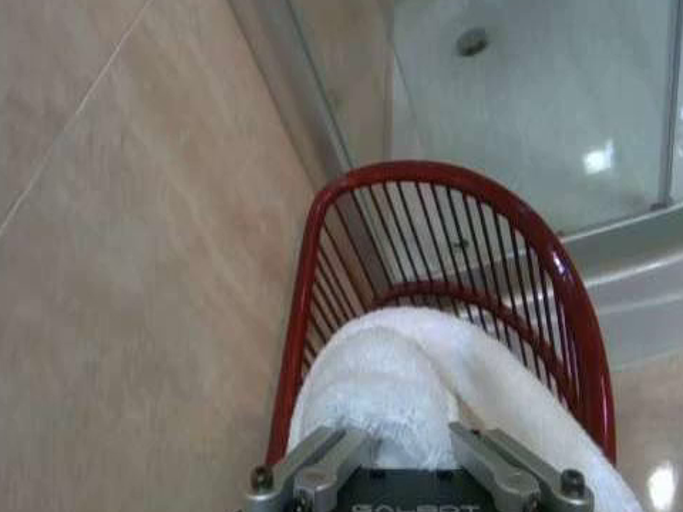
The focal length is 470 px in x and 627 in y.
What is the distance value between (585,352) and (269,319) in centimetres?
24.9

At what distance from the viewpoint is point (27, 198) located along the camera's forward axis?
228 mm

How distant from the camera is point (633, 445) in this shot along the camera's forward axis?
23.31 inches

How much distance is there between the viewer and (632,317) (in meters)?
0.569

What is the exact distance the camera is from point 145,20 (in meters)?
0.320

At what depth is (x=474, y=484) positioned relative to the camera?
130 millimetres

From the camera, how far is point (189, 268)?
1.063 feet

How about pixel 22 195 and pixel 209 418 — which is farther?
pixel 209 418

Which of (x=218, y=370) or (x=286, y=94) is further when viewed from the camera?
(x=286, y=94)

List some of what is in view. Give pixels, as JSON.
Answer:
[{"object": "towel", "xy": [393, 366]}]

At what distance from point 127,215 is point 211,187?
0.085 m

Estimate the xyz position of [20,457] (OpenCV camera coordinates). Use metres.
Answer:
(-0.136, 0.065, 0.207)

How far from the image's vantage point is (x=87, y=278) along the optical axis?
0.821 ft

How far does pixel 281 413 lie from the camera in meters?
0.360

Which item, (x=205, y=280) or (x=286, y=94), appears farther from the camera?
(x=286, y=94)

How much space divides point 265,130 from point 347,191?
8.9cm

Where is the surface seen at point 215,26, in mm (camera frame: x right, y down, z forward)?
(-104, -143, 396)

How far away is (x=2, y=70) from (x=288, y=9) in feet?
0.834
